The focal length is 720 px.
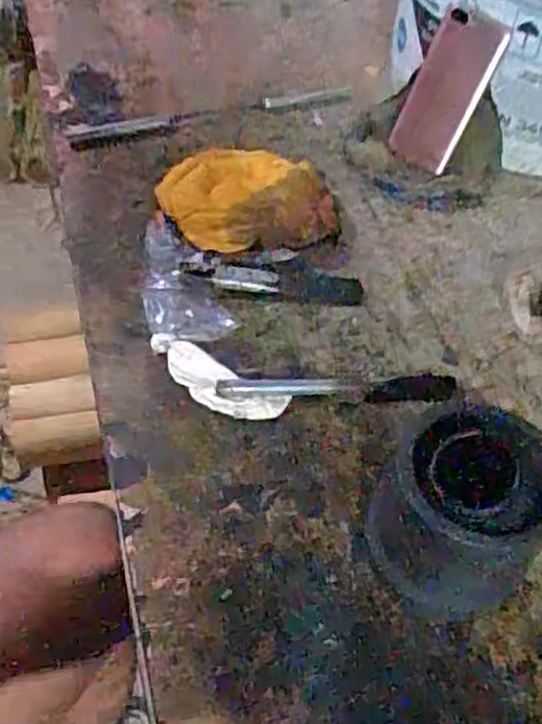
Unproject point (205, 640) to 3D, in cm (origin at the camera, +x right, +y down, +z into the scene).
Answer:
(-4.0, 17.0, 42.3)

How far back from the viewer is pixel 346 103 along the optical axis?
0.824 metres

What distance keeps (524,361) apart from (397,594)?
0.813ft

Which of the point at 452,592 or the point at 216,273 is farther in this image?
the point at 216,273

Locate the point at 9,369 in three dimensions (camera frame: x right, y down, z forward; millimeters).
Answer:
(-428, 18, 1222)

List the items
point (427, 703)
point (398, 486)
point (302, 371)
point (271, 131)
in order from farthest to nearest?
point (271, 131), point (302, 371), point (398, 486), point (427, 703)

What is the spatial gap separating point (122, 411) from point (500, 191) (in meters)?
0.449

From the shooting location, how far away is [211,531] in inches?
18.62

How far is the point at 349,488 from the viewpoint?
494mm

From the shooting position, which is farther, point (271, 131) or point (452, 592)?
point (271, 131)

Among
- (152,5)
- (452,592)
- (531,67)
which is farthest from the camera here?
(152,5)

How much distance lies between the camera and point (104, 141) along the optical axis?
2.477 ft

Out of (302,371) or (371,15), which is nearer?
(302,371)

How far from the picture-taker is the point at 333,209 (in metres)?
0.693

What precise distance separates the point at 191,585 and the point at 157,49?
85.0 centimetres

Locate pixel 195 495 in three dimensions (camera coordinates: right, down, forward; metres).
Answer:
(-0.052, 0.092, 0.490)

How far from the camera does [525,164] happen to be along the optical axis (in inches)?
29.82

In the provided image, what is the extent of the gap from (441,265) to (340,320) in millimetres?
128

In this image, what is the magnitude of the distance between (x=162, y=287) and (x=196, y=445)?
0.475 feet

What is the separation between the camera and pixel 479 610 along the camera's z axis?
439 mm

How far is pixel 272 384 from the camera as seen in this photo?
0.550m

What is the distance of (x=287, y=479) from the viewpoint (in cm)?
49.8

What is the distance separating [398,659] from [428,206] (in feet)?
1.520
